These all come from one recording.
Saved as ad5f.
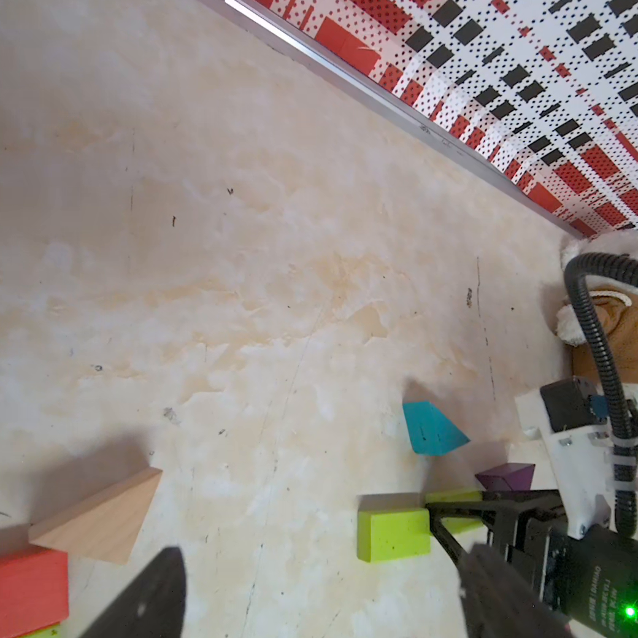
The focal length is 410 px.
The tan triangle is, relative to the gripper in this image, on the left.
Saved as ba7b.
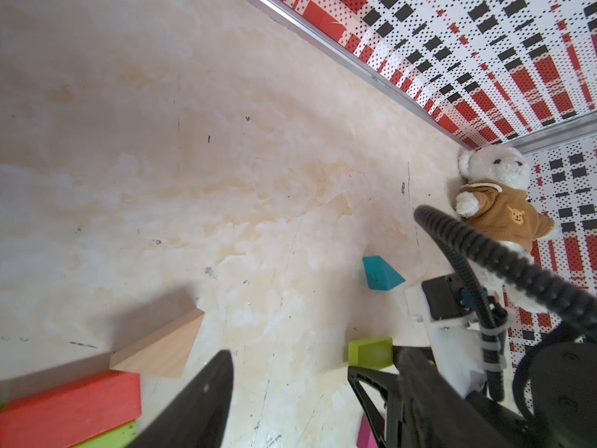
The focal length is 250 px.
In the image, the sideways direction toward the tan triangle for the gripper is left.
